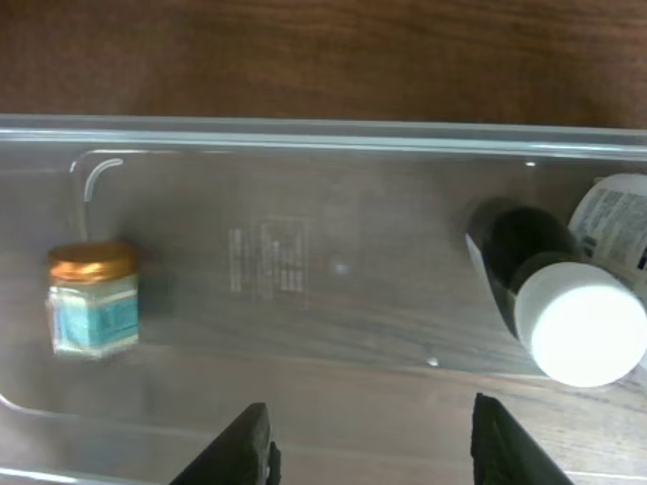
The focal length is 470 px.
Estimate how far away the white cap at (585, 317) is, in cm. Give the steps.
Physical size ≈ 2.9 cm
Endpoints: (539, 364), (619, 284)
Size in the image = √((619 - 539)² + (364 - 284)²) = 113 px
Distance from the camera = focal length × physical size / size in the image = 470 × 2.9 / 113 = 12.1 cm
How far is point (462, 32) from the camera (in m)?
0.214
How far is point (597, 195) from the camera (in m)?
0.206
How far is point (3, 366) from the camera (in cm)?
29.0
